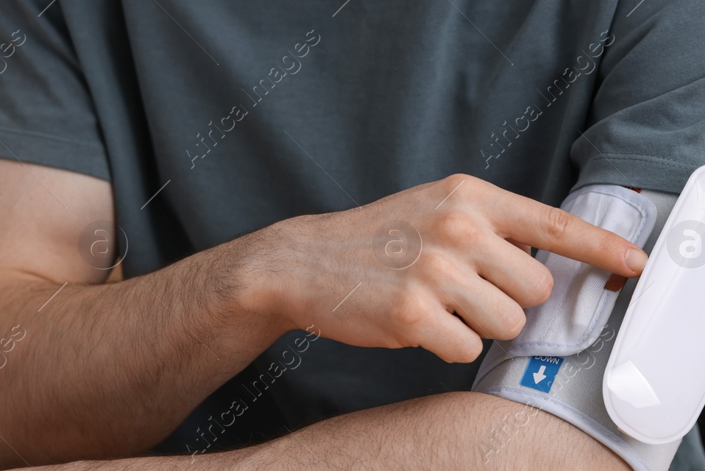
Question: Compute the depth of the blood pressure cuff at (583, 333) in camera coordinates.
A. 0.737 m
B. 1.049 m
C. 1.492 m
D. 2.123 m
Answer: A. 0.737 m

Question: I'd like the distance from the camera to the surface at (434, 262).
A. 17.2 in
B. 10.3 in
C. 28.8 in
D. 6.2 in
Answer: C. 28.8 in

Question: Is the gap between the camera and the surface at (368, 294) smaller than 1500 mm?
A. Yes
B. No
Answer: A. Yes

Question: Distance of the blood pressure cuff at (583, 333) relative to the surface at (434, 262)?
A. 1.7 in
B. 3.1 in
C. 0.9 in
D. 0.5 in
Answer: B. 3.1 in

